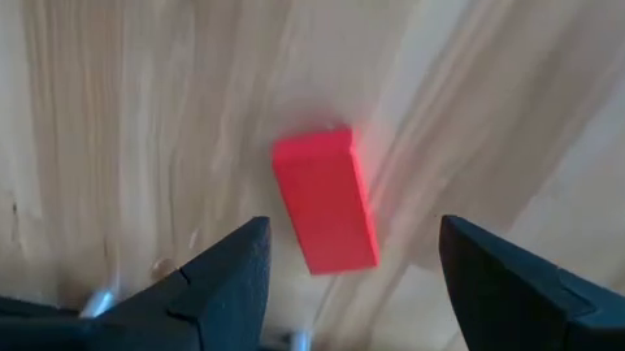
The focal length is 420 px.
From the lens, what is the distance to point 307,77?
146 mm

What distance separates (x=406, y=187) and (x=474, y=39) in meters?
0.064

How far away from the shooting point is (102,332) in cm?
3.8

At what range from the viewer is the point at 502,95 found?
14.7cm

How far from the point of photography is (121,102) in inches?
6.12

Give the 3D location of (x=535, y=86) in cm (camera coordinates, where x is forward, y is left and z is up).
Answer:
(14.4, -7.8, 3.1)

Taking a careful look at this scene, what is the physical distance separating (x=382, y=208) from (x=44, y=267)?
17.0 cm

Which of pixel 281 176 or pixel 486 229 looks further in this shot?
pixel 486 229

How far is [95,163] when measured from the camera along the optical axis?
0.173 metres

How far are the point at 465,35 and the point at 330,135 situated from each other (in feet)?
0.188

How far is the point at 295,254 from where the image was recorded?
0.199 meters

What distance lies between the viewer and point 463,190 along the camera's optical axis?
0.565ft

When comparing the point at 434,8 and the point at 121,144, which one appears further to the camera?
the point at 121,144

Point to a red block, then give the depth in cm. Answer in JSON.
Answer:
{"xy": [325, 200], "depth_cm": 16.4}

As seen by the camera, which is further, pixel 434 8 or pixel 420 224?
pixel 420 224

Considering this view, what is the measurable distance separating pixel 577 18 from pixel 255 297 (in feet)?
0.423

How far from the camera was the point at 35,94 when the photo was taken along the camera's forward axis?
155 mm

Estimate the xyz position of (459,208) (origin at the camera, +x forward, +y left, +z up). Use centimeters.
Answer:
(17.8, -6.2, -1.4)
